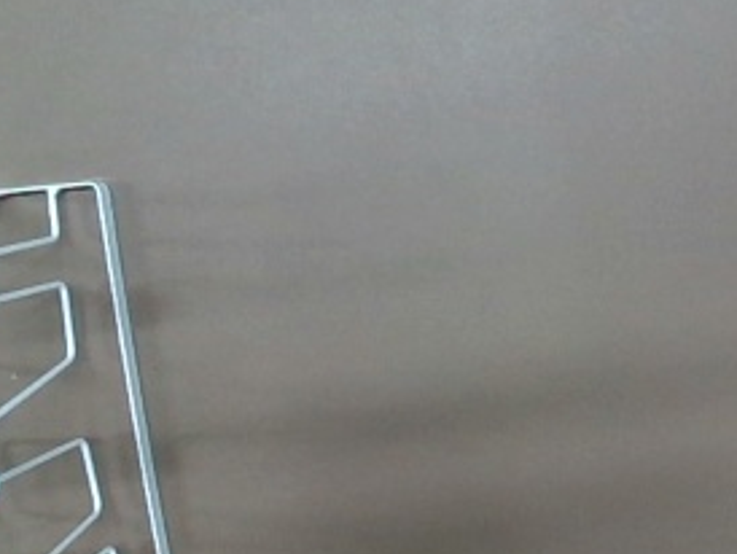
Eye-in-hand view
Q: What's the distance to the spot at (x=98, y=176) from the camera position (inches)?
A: About 22.7 inches
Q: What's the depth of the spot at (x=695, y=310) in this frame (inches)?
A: About 21.5 inches
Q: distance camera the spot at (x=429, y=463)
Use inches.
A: About 22.7 inches
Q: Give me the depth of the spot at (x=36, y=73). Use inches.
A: About 22.5 inches
